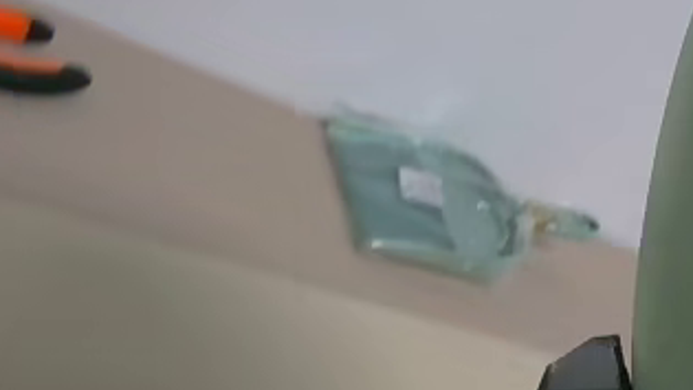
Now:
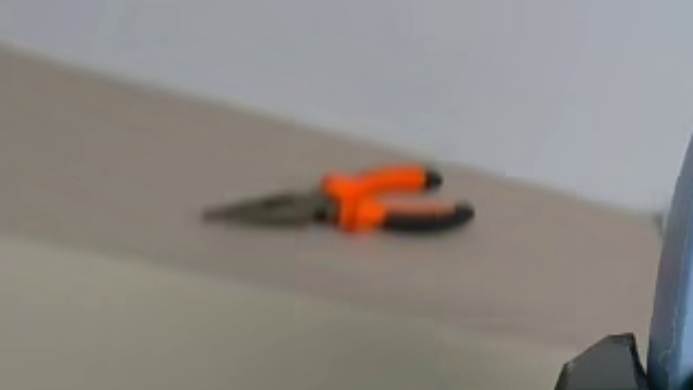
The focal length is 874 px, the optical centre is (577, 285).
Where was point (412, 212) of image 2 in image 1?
[1, 64]
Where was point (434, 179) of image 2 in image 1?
[42, 31]
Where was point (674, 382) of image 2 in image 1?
on the gripper
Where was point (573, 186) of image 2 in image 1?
[224, 68]
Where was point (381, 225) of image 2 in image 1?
out of view
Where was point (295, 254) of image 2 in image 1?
out of view
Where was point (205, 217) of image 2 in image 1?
out of view
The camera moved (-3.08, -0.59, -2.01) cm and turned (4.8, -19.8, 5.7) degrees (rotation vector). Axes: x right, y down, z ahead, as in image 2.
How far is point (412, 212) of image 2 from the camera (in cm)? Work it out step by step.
In image 1: (1, 64)
Lens distortion: too large to triangulate
Depth by eye ~ 51.3 cm
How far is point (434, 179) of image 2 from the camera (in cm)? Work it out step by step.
In image 1: (42, 31)
Lens distortion: too large to triangulate
Depth by eye ~ 55.6 cm
